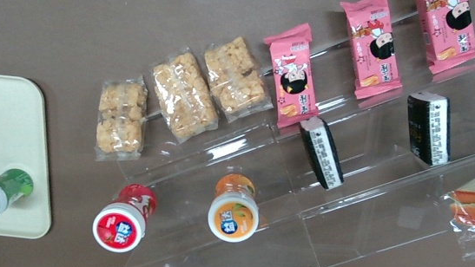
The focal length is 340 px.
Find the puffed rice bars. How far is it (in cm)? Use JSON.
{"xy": [182, 96], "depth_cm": 45.9}
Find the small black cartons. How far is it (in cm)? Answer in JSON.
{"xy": [321, 153], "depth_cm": 36.7}
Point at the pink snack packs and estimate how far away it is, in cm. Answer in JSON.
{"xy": [372, 29], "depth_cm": 40.2}
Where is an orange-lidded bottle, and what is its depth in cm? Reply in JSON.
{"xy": [234, 207], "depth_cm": 35.7}
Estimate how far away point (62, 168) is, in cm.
53.5
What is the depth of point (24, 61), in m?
0.49
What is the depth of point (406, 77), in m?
0.48
